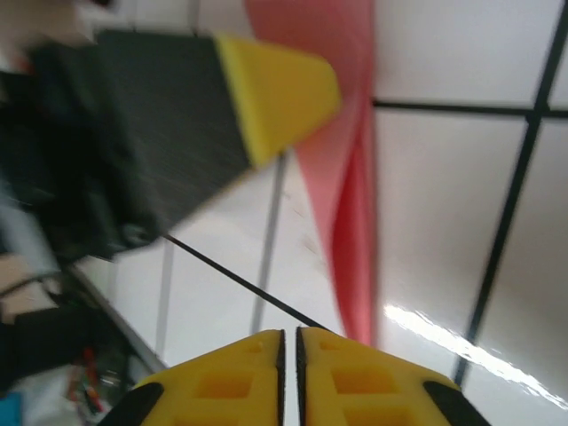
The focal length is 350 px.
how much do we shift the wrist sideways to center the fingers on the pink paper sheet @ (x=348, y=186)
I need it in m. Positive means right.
0.024
